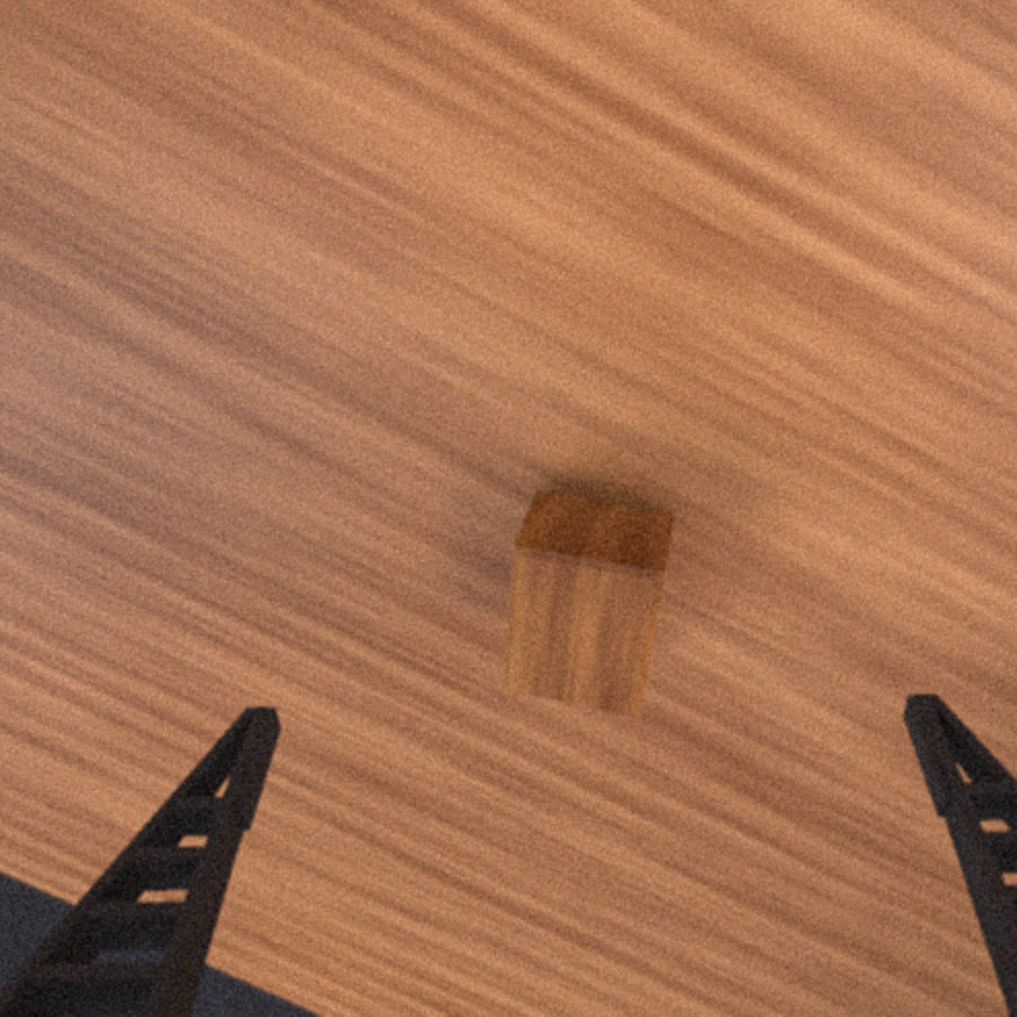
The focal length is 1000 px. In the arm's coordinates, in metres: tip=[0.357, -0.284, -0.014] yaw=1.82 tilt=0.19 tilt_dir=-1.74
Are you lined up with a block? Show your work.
Block: pixel (585, 602)
Going straight down, the gripper lands at: (616, 609)
Error right in the picture ≈ -0.005 m
Error up in the picture ≈ 0.001 m
Picture right, in the arm's axes = (cos(yaw), sin(yaw)) = (cos(1.82), sin(1.82)) = (-0.247, 0.969)
Picture up, in the arm's axes = (-sin(yaw), cos(yaw)) = (-0.969, -0.247)
Move = error right * picture right + error up * picture up = -0.005 * (-0.247, 0.969) + 0.001 * (-0.969, -0.247) = (0.000, -0.005) m
Target = tip + move = (0.357, -0.284) + (0.000, -0.005) = (0.357, -0.289) m
Length of the move = sqrt(0.000^2 + (-0.005)^2) = 0.005 m
Lined up (within 0.02 m)? 0.005 < 0.02, so yes
